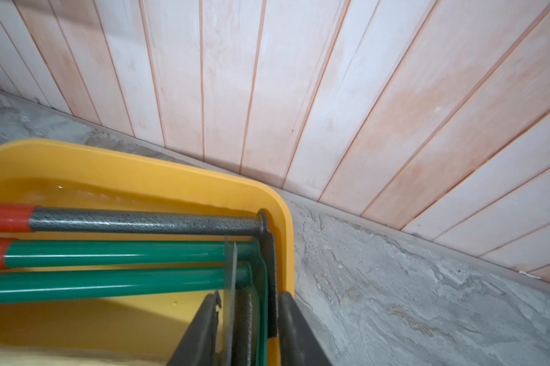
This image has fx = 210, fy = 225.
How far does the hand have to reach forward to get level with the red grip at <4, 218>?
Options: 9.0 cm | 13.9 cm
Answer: 9.0 cm
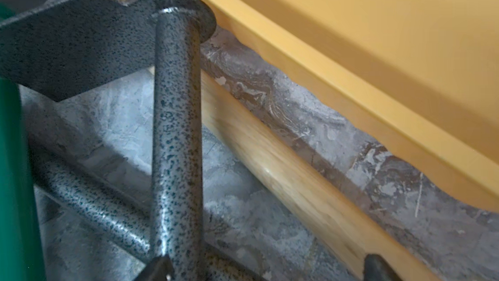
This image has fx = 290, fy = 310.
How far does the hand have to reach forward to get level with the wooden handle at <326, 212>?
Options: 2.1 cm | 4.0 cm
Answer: 4.0 cm
